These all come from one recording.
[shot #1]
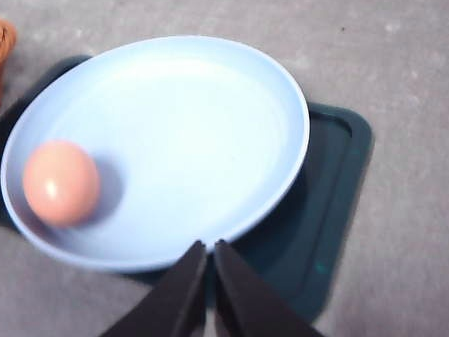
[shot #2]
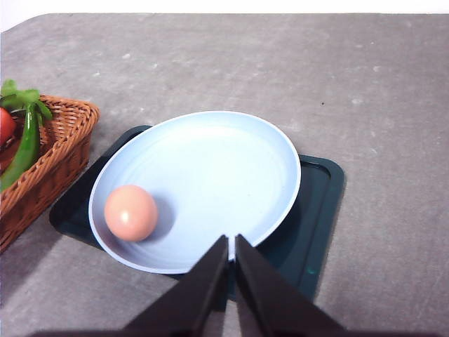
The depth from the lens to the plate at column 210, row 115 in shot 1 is 32.4 cm.
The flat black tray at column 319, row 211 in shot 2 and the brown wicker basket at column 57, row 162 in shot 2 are 24.8 cm apart.
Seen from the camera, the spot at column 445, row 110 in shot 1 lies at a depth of 31.9 cm.
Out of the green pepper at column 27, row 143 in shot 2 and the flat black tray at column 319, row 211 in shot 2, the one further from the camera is the green pepper.
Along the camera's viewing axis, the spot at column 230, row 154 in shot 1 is 30.0 cm out.
